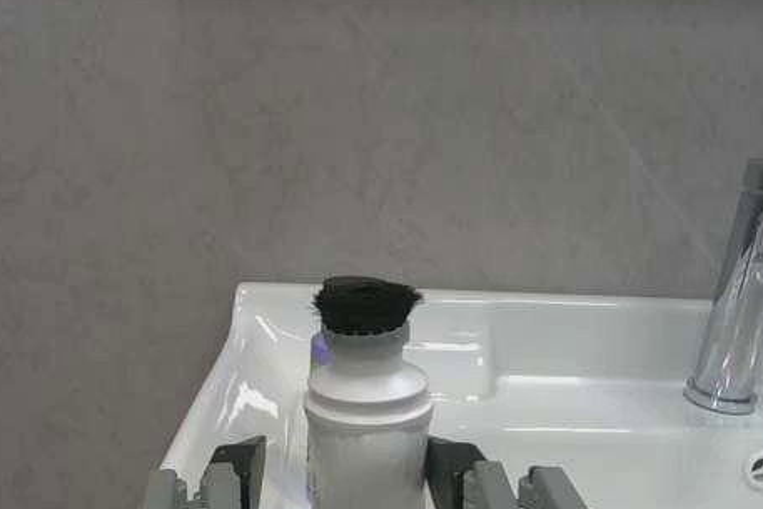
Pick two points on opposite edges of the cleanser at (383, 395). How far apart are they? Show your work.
Actual size ≈ 3.8 cm
Edge pixels: (306, 395), (429, 395)
Size in pixels = 429 - 306 = 123 px
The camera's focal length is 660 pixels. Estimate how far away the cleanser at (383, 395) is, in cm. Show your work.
Depth = focal length × actual size / size in pixels = 660 × 3.8 / 123 = 20.4 cm
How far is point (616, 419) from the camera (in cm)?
49.4
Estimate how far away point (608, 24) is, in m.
0.519
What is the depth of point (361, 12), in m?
0.520
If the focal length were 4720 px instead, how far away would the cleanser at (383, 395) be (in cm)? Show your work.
Depth = focal length × actual size / size in pixels = 4720 × 3.8 / 123 = 145.8 cm
